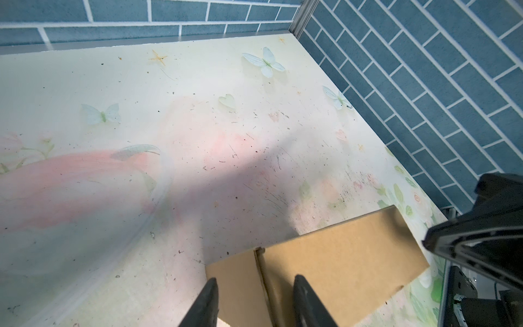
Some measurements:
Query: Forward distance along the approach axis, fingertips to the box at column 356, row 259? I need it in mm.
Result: 25
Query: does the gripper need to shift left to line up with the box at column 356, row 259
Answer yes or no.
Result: no
